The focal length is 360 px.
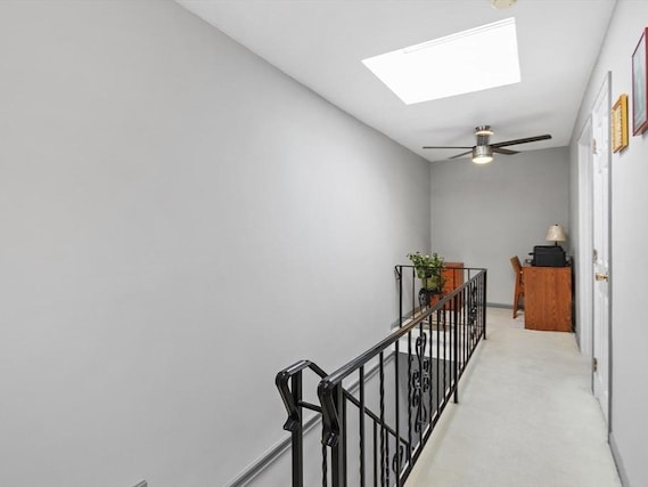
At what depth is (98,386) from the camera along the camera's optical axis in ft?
5.42

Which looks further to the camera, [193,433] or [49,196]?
[193,433]

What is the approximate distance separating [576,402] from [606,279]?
1.04 m

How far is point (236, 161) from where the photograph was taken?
94.7 inches

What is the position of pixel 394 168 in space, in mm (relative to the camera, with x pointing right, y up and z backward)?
(996, 1055, -5007)

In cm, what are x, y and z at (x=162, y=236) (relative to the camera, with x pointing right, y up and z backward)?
(-86, 4, -194)

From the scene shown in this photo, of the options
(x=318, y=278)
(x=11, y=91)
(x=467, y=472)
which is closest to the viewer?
(x=11, y=91)

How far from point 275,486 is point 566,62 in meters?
3.77

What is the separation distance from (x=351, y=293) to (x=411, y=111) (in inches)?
79.8

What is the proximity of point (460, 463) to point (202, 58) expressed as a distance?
2756mm

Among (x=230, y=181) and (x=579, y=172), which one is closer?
(x=230, y=181)

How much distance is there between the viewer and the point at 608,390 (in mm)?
2053

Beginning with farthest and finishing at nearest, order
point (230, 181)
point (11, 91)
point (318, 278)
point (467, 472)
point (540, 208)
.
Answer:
point (540, 208) > point (318, 278) > point (230, 181) > point (467, 472) > point (11, 91)

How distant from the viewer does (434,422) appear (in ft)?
7.21

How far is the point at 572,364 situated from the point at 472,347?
2.92ft

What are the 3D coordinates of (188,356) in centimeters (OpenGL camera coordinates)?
(-76, -64, -206)

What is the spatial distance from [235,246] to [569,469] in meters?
2.30

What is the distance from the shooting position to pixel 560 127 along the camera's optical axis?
4239 millimetres

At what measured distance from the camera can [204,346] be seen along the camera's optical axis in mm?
2159

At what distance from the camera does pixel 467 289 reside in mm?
3305

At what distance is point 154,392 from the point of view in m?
1.87

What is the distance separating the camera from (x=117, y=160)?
1.75m

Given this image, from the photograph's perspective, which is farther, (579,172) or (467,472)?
(579,172)
